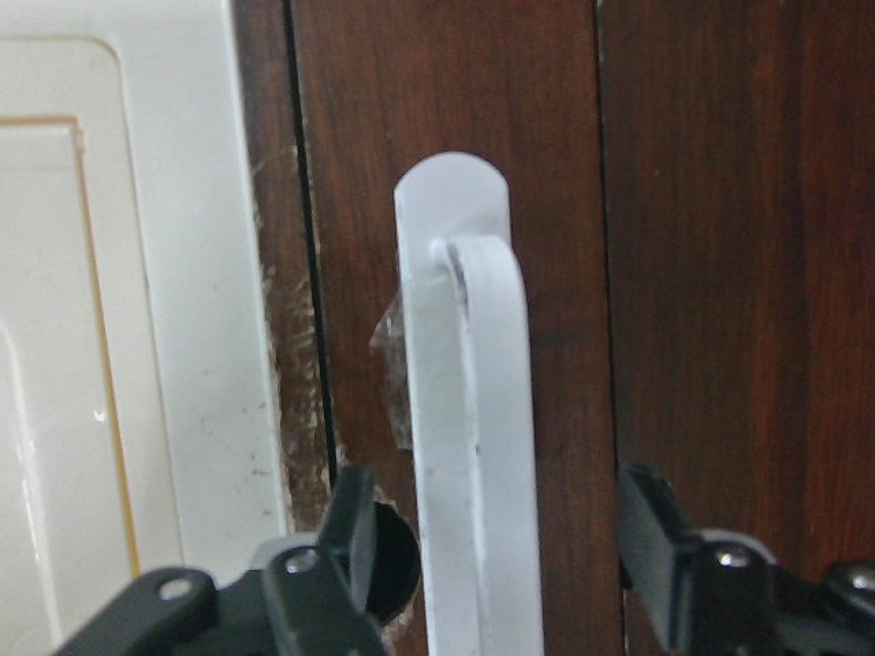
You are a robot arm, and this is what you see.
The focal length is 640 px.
Quick one: lateral offset from the jaws to the handle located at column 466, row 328? Give it in millimetres. Reply in plain English.
7 millimeters to the left to line up with the handle.

In the camera's picture, would you move the gripper up or down to point at the handle? Answer in a sentence.
The gripper should go up.

Estimate how far from the lens the handle is. Give it in millimetres. Answer in a sentence.
That's 134 millimeters.

